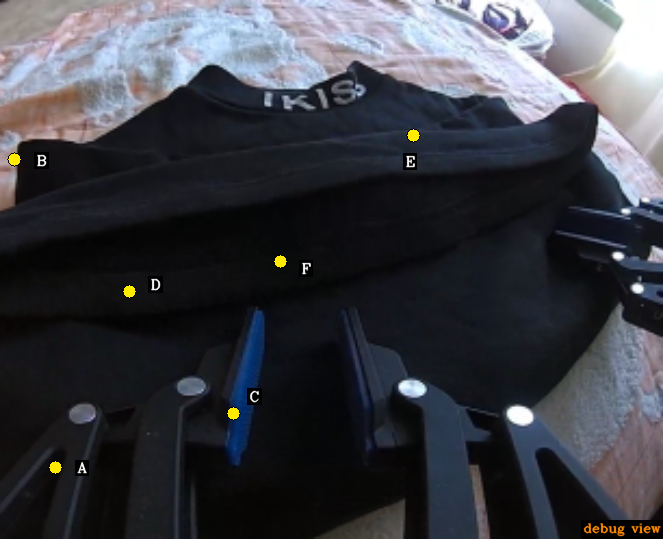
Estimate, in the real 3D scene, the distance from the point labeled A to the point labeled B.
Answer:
230 mm.
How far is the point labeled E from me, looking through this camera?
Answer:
184 mm.
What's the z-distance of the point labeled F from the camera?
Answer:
137 mm.
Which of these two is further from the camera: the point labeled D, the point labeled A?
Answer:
The point labeled D.
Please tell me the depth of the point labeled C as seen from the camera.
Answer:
72 mm.
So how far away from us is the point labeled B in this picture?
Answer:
166 mm.
